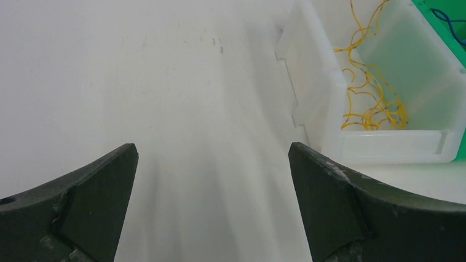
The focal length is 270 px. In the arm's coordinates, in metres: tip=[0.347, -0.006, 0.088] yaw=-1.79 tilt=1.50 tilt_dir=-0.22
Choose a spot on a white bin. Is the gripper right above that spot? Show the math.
White bin: at (422, 68)
Spot straight below the gripper: (208, 195)
Offset right in the image: about 0.193 m
Offset up in the image: about 0.101 m
Image right, in the arm's axes = (cos(yaw), sin(yaw)) = (cos(-1.79), sin(-1.79)) = (-0.217, -0.976)
Image up, in the arm's axes = (-sin(yaw), cos(yaw)) = (0.976, -0.217)
Move = offset right * image right + offset up * image up = 0.193 * (-0.217, -0.976) + 0.101 * (0.976, -0.217) = (0.057, -0.210) m
New position = tip + move = (0.347, -0.006) + (0.057, -0.210) = (0.404, -0.216) m
Length of the move = sqrt(0.057^2 + (-0.210)^2) = 0.218 m
Lined up (within 0.02 m)? 0.218 >= 0.02, so no
